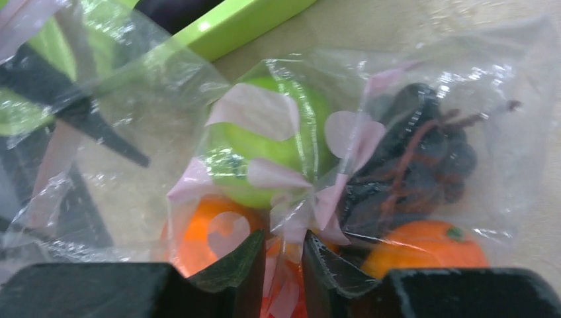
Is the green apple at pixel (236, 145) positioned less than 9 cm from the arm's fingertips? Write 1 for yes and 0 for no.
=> 1
